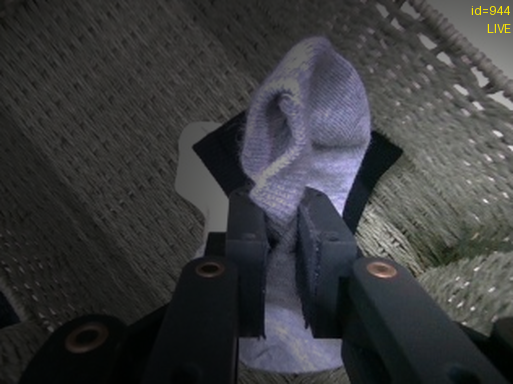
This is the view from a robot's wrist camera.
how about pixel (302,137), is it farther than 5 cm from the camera Yes
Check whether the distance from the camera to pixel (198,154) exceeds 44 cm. No
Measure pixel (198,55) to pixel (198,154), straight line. Around 9.2 cm
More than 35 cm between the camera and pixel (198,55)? No
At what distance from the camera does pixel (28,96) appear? Around 28.0 cm
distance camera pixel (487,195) Around 21.1 cm
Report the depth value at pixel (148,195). Around 26.9 cm
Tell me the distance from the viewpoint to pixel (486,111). Around 16.5 cm
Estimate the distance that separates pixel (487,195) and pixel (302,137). Around 17.6 cm
